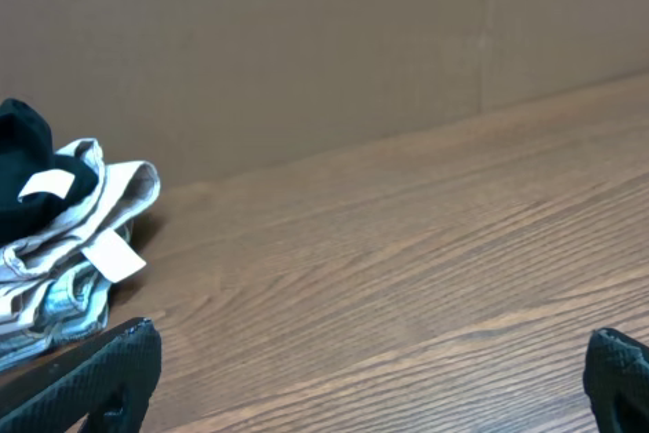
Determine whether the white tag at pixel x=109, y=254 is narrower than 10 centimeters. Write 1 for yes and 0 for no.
1

